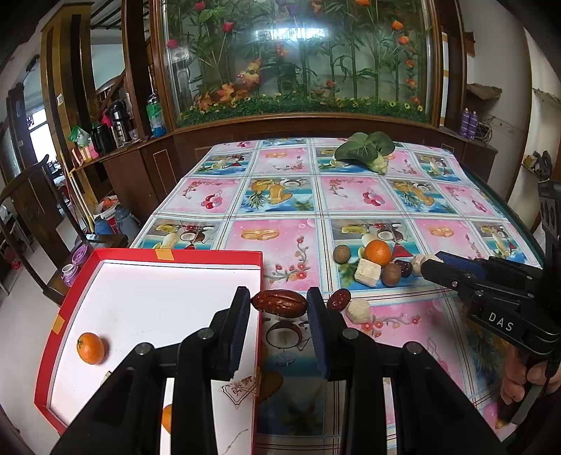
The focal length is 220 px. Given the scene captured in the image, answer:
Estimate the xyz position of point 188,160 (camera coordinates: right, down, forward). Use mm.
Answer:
(-616, -522, 1329)

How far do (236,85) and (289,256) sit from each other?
1.250m

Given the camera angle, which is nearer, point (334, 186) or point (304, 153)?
point (334, 186)

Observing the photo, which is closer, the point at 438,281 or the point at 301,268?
the point at 438,281

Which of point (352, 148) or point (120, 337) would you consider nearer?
point (120, 337)

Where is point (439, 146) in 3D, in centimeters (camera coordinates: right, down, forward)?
(111.8, -63.2, 109.8)

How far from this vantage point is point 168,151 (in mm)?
1244

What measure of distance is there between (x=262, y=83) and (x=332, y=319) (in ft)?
4.503

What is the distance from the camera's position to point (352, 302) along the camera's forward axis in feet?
0.644

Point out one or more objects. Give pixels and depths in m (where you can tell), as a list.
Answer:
- red date [279, 304]: 0.114 m
- orange [90, 348]

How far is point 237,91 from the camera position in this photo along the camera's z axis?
42.60 inches

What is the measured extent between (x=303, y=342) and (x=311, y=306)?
0.101 metres

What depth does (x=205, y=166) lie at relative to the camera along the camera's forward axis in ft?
1.649

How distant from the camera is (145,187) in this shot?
129.4 cm

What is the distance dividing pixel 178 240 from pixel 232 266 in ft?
0.378

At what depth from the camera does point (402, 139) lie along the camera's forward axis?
3.727 ft

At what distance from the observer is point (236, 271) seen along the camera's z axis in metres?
0.246

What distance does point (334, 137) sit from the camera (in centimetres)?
118.5
